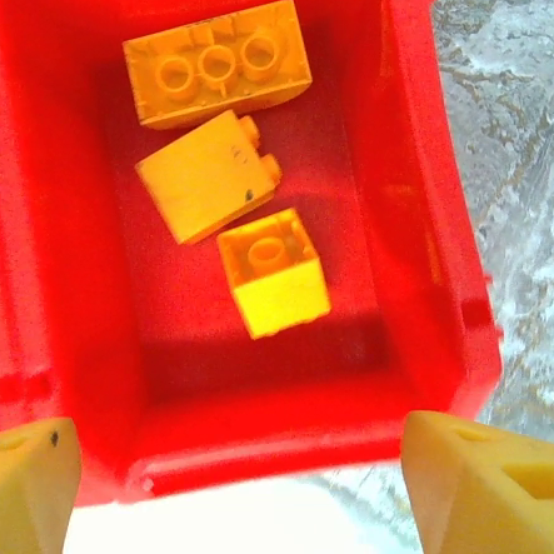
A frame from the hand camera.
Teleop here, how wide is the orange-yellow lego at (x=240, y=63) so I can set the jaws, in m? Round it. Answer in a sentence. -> The real-world width of the orange-yellow lego at (x=240, y=63) is close to 0.03 metres.
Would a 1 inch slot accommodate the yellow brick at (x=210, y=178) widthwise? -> No
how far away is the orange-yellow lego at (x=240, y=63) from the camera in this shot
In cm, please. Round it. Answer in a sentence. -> The distance from the camera to the orange-yellow lego at (x=240, y=63) is 18 centimetres.
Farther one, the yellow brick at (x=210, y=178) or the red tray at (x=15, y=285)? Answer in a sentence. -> Between the yellow brick at (x=210, y=178) and the red tray at (x=15, y=285), the greater distance from the camera belongs to the yellow brick.
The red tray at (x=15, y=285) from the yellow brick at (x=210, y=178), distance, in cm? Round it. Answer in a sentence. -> As the crow flies, the red tray at (x=15, y=285) to the yellow brick at (x=210, y=178) is 7 centimetres.
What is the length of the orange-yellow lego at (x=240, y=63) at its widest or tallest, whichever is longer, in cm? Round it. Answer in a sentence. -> At its longest, the orange-yellow lego at (x=240, y=63) measures roughly 6 centimetres.
